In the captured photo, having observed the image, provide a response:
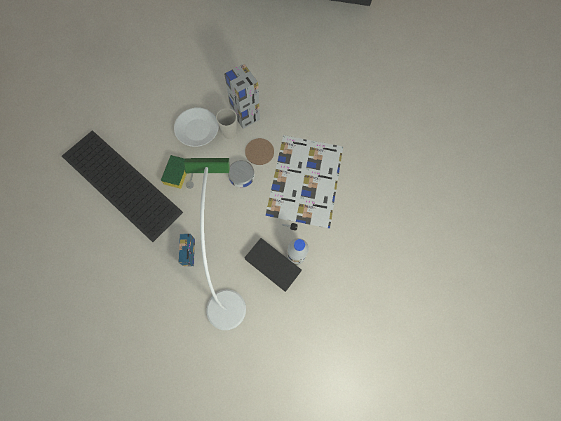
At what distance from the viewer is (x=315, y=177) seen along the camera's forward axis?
1202 mm

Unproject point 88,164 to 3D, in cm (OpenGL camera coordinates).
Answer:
(-62.6, 14.9, -117.6)

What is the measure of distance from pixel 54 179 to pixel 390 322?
3.767ft

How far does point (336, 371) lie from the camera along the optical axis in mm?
1020

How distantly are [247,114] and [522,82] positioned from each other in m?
1.028

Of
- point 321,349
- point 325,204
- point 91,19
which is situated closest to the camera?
point 321,349

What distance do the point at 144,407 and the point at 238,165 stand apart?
2.437 ft

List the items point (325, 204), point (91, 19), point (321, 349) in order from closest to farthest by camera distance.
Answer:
point (321, 349), point (325, 204), point (91, 19)

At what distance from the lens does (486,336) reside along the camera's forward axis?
1.060m

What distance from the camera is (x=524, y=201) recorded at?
119.6 centimetres

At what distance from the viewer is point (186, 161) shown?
74.0cm

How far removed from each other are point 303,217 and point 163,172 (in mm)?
471

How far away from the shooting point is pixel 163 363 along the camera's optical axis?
101.4cm

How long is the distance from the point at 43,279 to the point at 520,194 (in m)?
1.531

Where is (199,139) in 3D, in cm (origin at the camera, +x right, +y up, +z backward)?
(-27.5, 24.2, -122.9)

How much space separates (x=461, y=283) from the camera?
110.7 centimetres

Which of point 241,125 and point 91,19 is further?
point 91,19

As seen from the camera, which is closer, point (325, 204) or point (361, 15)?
point (325, 204)

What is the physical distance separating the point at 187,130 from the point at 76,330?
0.705 metres

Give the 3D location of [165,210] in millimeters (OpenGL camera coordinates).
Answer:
(-360, 1, -1135)

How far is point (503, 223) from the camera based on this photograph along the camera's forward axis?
1.170 meters

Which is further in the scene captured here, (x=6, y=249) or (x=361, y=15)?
(x=361, y=15)

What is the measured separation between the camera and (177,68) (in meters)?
1.321
